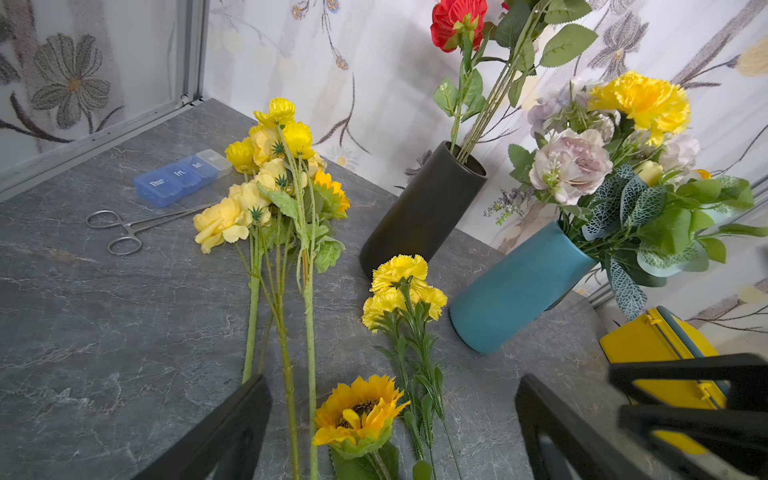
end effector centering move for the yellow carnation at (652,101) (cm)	right: 21.2; up: 8.3
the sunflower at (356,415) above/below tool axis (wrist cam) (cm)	down: 14.2
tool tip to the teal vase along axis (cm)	22.4
